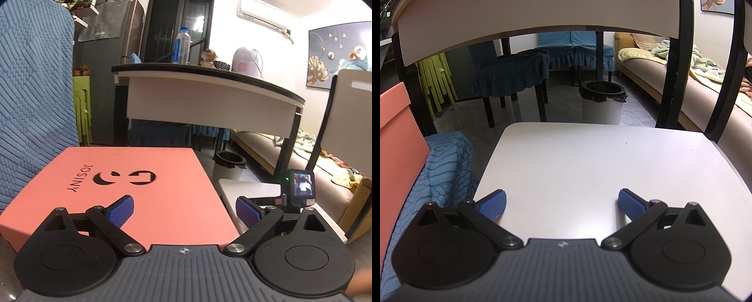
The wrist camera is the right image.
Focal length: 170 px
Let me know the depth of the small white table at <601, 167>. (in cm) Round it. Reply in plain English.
As far as I can tell, the small white table at <601, 167> is 18 cm from the camera.

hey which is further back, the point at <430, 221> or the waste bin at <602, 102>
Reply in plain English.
Of the point at <430, 221> and the waste bin at <602, 102>, the more remote from the camera is the waste bin at <602, 102>.

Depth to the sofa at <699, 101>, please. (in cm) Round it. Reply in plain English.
The camera is separated from the sofa at <699, 101> by 60 cm.

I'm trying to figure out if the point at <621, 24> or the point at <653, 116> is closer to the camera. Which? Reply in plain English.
Measured from the camera, the closer of the point at <621, 24> and the point at <653, 116> is the point at <621, 24>.

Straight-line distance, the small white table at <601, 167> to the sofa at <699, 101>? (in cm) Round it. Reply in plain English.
In the real scene, the small white table at <601, 167> and the sofa at <699, 101> are separated by 77 cm, point to point.

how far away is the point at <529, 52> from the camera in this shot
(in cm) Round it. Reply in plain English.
In camera coordinates, the point at <529, 52> has a depth of 87 cm.

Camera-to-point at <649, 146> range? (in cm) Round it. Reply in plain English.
From the lens, the point at <649, 146> is about 21 cm away.

